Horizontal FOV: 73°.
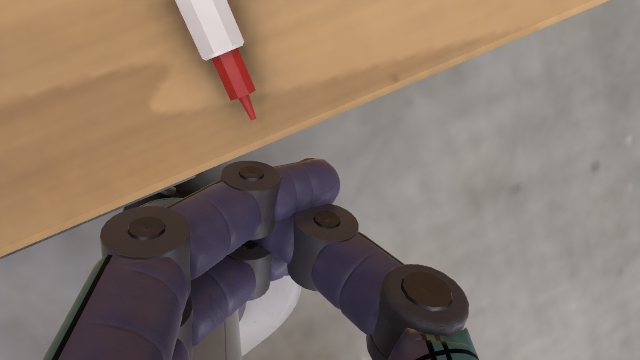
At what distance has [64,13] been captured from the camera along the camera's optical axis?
0.544ft

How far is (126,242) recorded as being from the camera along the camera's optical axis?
0.056 meters

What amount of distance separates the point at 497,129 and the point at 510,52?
0.700 ft

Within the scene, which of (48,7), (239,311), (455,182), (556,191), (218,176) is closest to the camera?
(48,7)

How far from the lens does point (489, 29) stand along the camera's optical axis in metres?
0.206

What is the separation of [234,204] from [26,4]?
151mm

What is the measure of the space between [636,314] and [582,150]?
72.7cm

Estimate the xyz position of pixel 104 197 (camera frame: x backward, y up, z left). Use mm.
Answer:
(-188, -8, 93)

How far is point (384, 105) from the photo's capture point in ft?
3.784

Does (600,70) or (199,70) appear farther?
(600,70)

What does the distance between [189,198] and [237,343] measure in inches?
28.74

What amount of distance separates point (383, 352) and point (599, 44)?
1485 millimetres

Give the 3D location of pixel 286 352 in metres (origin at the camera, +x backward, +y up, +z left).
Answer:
(-1.294, -0.514, 0.100)

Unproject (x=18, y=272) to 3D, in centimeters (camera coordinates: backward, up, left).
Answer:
(-105.8, -22.5, 73.5)

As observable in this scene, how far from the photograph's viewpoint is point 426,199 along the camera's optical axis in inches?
49.61

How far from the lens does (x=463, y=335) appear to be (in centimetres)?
6.2

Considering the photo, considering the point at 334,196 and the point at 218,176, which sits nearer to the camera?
the point at 334,196

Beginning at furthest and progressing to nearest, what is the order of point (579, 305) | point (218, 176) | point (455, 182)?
point (579, 305)
point (455, 182)
point (218, 176)

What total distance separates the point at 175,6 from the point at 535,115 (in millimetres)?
1296

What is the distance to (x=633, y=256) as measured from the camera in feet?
4.948

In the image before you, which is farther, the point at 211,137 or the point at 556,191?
the point at 556,191

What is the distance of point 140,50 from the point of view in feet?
0.575

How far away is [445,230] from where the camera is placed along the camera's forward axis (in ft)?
4.278
